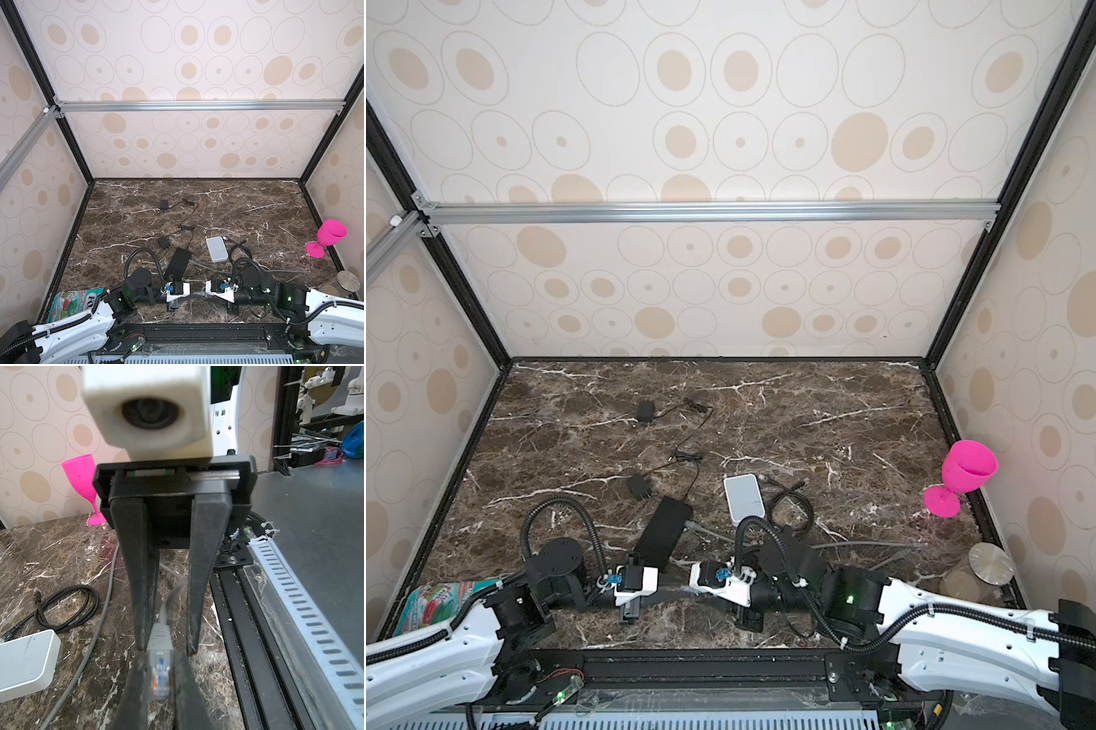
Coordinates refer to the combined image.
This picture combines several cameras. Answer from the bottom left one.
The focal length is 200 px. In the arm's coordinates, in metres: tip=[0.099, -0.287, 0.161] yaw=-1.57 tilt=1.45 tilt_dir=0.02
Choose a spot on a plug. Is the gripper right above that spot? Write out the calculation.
Plug: at (159, 676)
Where the gripper would land: (157, 665)
Gap right in the picture ≈ 0.002 m
Gap up in the picture ≈ -0.008 m
Picture right, in the arm's axes = (cos(yaw), sin(yaw)) = (cos(-1.57), sin(-1.57)) = (0.001, -1.000)
Picture up, in the arm's axes = (-sin(yaw), cos(yaw)) = (1.000, 0.001)
Move = gap right * picture right + gap up * picture up = 0.002 * (0.001, -1.000) + (-0.008) * (1.000, 0.001) = (-0.008, -0.002) m
New position = tip + move = (0.099, -0.287) + (-0.008, -0.002) = (0.091, -0.289) m
Distance to move = sqrt((-0.008)^2 + (-0.002)^2) = 0.008 m
Lined up (within 0.02 m)? 0.008 < 0.02, so yes
